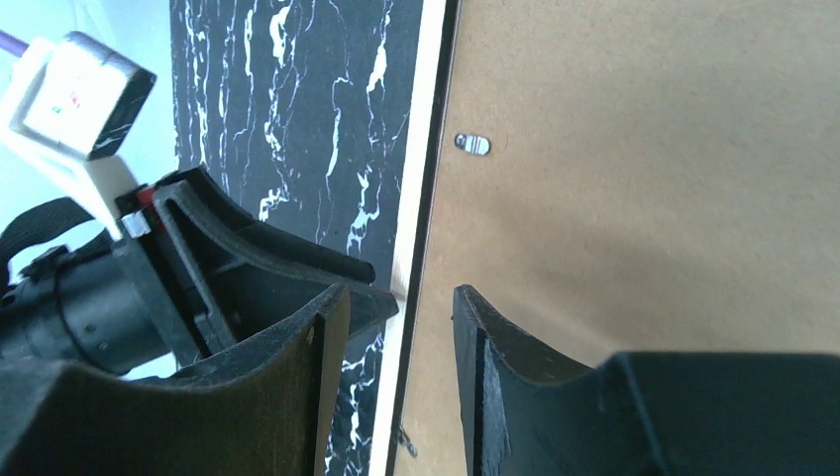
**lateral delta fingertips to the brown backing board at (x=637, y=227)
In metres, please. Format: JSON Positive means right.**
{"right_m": 0.09}

